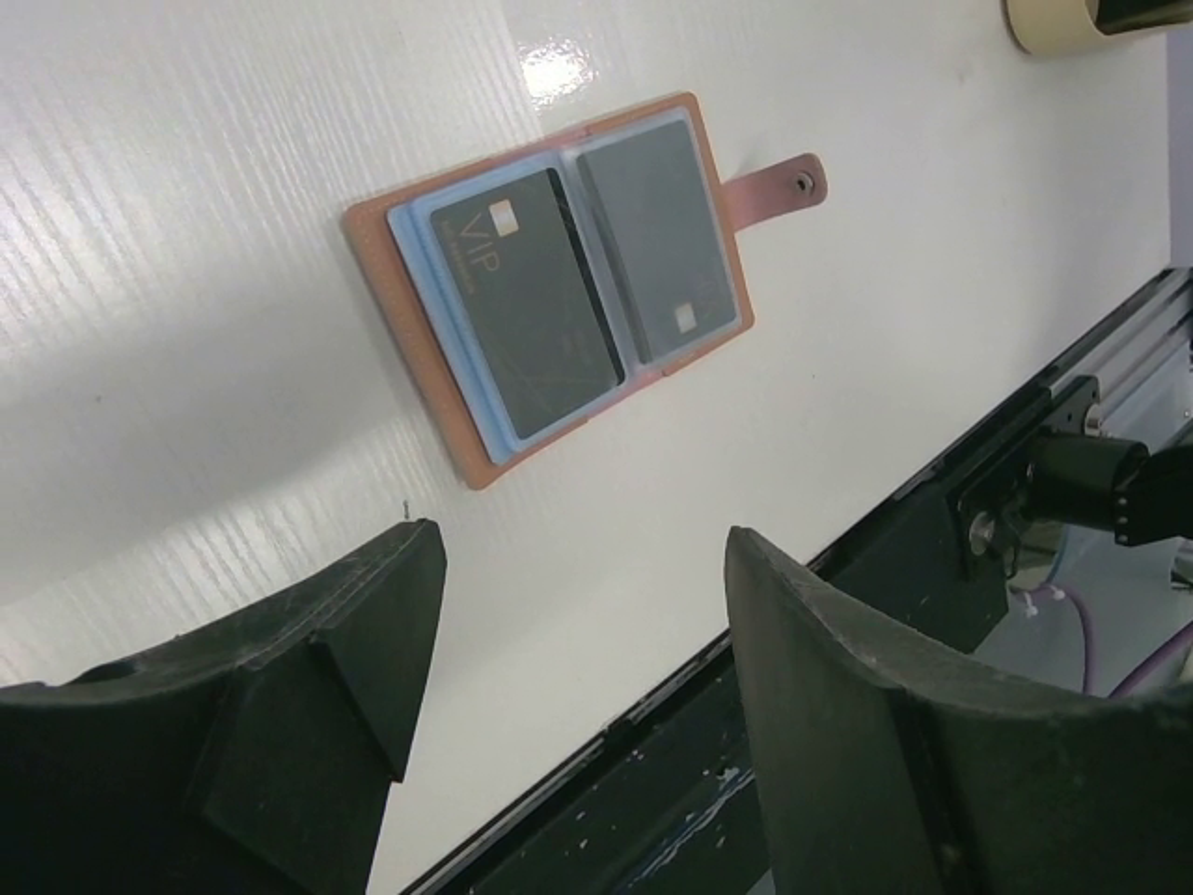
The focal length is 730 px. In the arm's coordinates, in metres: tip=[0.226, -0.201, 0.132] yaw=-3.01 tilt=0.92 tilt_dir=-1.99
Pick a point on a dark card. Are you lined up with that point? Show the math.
Dark card: pixel (507, 237)
Going straight down, the gripper lands at: (390, 457)
Error right in the image ≈ 0.041 m
Error up in the image ≈ 0.075 m
Image right, in the arm's axes = (cos(yaw), sin(yaw)) = (cos(-3.01), sin(-3.01)) = (-0.991, -0.131)
Image up, in the arm's axes = (-sin(yaw), cos(yaw)) = (0.131, -0.991)
Move = error right × image right + error up × image up = 0.041 × (-0.991, -0.131) + 0.075 × (0.131, -0.991) = (-0.031, -0.080) m
Target = tip + move = (0.226, -0.201) + (-0.031, -0.080) = (0.195, -0.281) m
Distance to move = √((-0.031)² + (-0.080)²) = 0.086 m
Lined up (within 0.02 m)? 0.086 ≥ 0.02, so no
